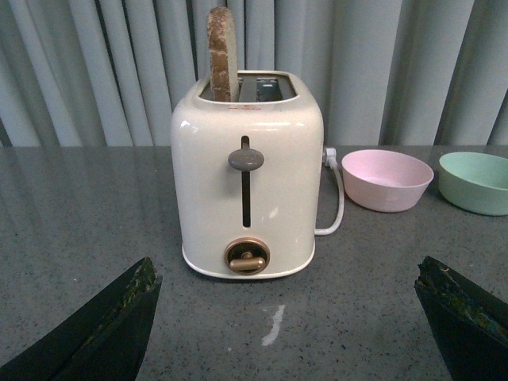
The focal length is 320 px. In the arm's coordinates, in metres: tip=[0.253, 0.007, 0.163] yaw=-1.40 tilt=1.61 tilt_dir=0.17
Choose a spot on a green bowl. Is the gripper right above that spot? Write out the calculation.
Green bowl: at (464, 190)
Going straight down, the gripper lands: below the image
Gap right in the image: about 0.265 m
Gap up in the image: about 0.277 m
Image right, in the arm's axes = (cos(yaw), sin(yaw)) = (cos(-1.40), sin(-1.40)) = (0.170, -0.985)
Image up, in the arm's axes = (-sin(yaw), cos(yaw)) = (0.985, 0.170)
Move = gap right * image right + gap up * image up = 0.265 * (0.170, -0.985) + 0.277 * (0.985, 0.170) = (0.318, -0.214) m
New position = tip + move = (0.253, 0.007) + (0.318, -0.214) = (0.571, -0.207) m
Distance to move = sqrt(0.318^2 + (-0.214)^2) = 0.383 m
Lined up (within 0.02 m)? 0.383 >= 0.02, so no
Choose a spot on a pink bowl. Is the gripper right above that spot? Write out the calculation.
Pink bowl: at (398, 190)
Going straight down, the gripper lands: below the image
Gap right in the image: about 0.168 m
Gap up in the image: about 0.259 m
Image right, in the arm's axes = (cos(yaw), sin(yaw)) = (cos(-1.40), sin(-1.40)) = (0.170, -0.985)
Image up, in the arm's axes = (-sin(yaw), cos(yaw)) = (0.985, 0.170)
Move = gap right * image right + gap up * image up = 0.168 * (0.170, -0.985) + 0.259 * (0.985, 0.170) = (0.284, -0.121) m
New position = tip + move = (0.253, 0.007) + (0.284, -0.121) = (0.537, -0.114) m
Distance to move = sqrt(0.284^2 + (-0.121)^2) = 0.309 m
Lined up (within 0.02 m)? 0.309 >= 0.02, so no
